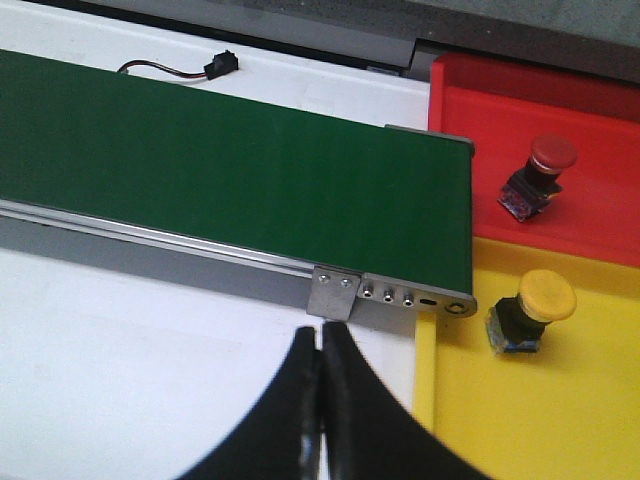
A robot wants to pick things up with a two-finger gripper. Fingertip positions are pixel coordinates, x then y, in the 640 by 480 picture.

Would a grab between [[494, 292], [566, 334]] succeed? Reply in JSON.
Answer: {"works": true}

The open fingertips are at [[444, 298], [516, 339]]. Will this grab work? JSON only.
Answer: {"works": false, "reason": "finger_hits_object"}

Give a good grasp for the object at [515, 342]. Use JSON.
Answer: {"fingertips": [[511, 271], [548, 360]]}

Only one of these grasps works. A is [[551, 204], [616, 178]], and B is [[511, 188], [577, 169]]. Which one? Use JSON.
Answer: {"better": "B", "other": "slips"}

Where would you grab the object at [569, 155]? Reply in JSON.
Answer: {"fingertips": [[513, 143], [572, 203]]}

